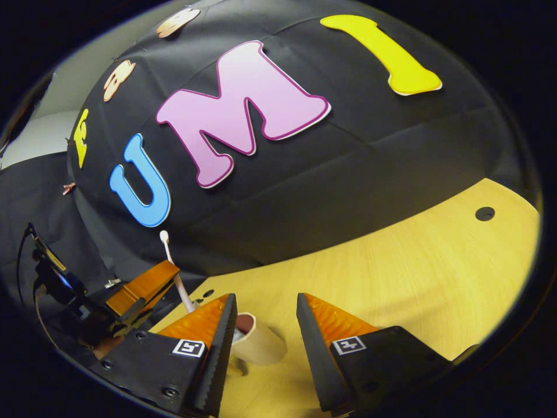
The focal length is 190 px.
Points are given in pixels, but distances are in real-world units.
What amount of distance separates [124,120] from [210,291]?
759 millimetres

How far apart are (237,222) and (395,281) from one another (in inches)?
15.94

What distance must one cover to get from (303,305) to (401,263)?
24.5 centimetres

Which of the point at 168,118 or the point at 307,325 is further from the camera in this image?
the point at 168,118

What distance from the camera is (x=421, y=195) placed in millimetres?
340

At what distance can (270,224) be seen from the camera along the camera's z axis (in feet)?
1.56

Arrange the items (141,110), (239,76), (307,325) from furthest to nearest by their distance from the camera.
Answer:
1. (141,110)
2. (239,76)
3. (307,325)

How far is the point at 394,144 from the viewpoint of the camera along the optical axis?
1.015ft

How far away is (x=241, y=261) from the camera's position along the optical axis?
1.883ft

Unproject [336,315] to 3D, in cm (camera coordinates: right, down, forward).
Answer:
(4.1, 8.0, 10.2)

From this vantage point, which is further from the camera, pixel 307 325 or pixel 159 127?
pixel 159 127

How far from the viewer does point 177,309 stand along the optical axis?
0.56m

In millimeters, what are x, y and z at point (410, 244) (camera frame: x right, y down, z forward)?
(257, 73, 290)

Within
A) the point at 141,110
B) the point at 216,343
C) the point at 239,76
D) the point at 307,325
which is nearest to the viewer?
the point at 216,343

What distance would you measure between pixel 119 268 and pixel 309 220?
107.8cm

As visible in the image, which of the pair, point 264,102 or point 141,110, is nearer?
point 264,102

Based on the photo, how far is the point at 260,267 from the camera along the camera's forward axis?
1.834ft

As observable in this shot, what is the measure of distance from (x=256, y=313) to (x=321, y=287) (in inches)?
6.06

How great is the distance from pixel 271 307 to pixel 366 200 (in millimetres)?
334

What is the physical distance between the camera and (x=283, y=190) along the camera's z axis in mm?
419

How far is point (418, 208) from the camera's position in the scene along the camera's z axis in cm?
35.4

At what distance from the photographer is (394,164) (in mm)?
330

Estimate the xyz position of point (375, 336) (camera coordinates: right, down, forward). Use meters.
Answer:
(0.052, 0.072, 0.064)
